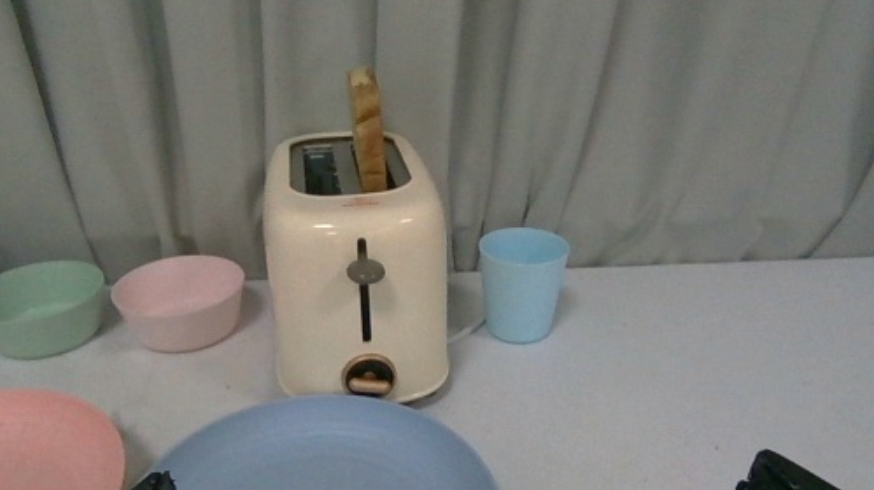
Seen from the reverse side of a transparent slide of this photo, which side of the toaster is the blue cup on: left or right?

left

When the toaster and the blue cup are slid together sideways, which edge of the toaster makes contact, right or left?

right

